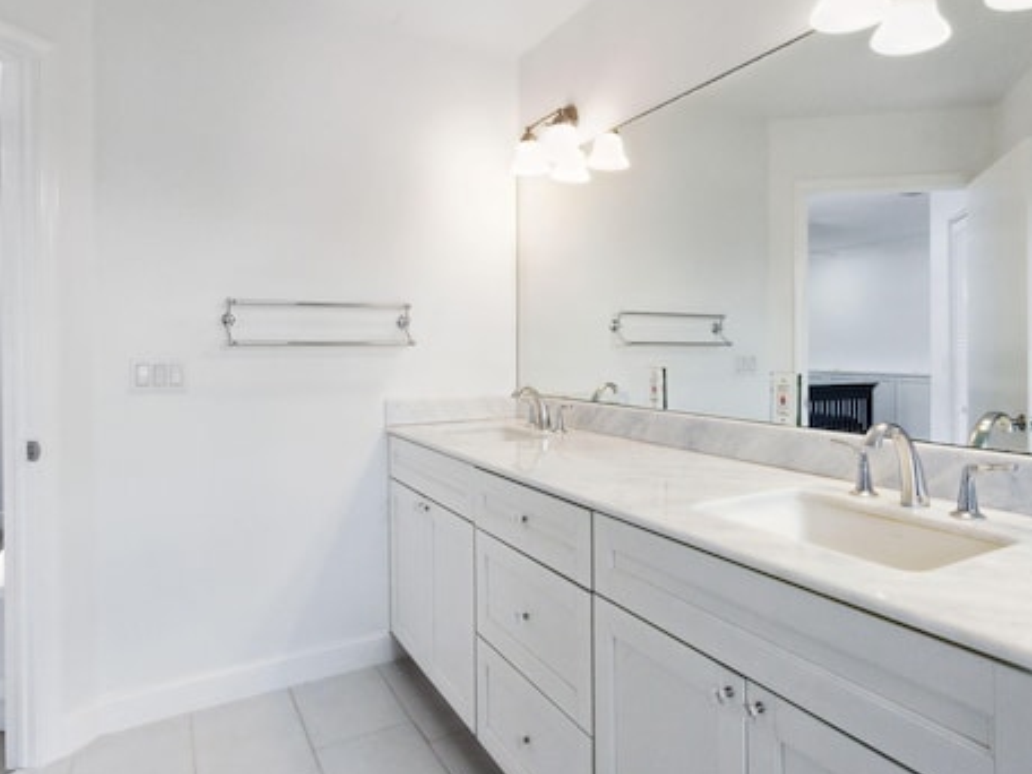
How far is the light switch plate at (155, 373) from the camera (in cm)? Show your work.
Opposite edges: (132, 375), (185, 375)
Physical size ≈ 17.2 cm
Size in the image = 185 - 132 = 53 px
Focal length ≈ 680 px
Depth = focal length * physical size / size in the image = 680 * 17.2 / 53 = 220.7 cm
